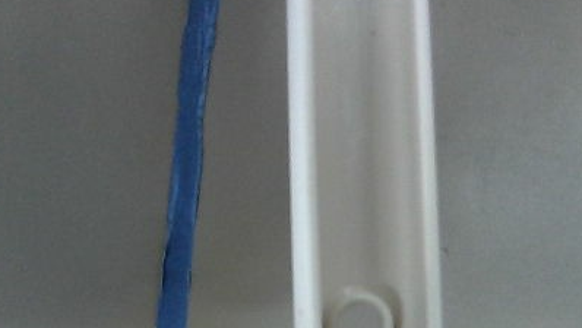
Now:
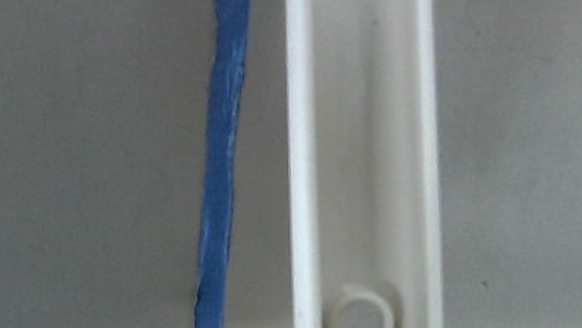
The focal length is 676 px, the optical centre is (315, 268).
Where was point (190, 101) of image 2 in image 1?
[163, 61]
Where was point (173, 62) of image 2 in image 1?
[147, 22]
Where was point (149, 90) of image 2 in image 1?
[124, 49]
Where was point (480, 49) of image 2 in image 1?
[447, 20]
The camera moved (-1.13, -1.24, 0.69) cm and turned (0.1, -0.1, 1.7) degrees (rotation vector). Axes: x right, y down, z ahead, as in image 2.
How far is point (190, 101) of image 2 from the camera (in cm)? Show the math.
In image 1: (163, 61)
Lens distortion: small
Corrected for the turn = (163, 61) rotated by (-0.1, 0.1, -1.7) degrees = (158, 67)
Shift in y = 67 - 101 = -34 px
Pixels from centre = 67 - 268 = -201 px
Depth = (focal length * move down - pixels from centre * move ahead) / shift = (676 * (-1.24) - (-201) * 0.69) / (-34) = (-838.24 - (-138.69)) / (-34) = -699.55 / (-34) = 20.6 cm
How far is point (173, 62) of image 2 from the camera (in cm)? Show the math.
In image 1: (147, 22)
Lens distortion: small
Corrected for the turn = (147, 22) rotated by (-0.1, 0.1, -1.7) degrees = (141, 29)
Shift in y = 29 - 62 = -33 px
Pixels from centre = 29 - 268 = -239 px
Depth = (focal length * move down - pixels from centre * move ahead) / shift = (676 * (-1.24) - (-239) * 0.69) / (-33) = (-838.24 - (-164.91)) / (-33) = -673.33 / (-33) = 20.4 cm
